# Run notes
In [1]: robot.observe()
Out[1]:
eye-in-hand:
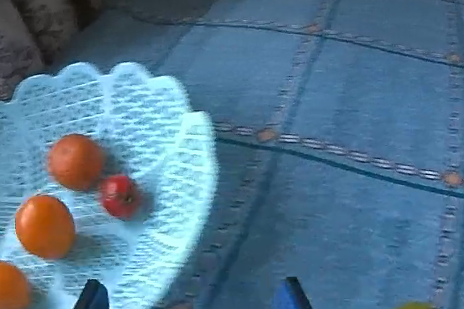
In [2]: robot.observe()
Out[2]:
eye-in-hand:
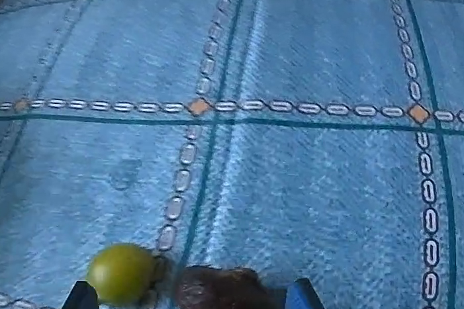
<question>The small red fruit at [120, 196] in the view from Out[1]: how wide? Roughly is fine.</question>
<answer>1 inch</answer>
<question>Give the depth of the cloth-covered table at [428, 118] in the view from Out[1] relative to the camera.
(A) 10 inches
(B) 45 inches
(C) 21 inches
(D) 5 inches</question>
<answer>(A) 10 inches</answer>
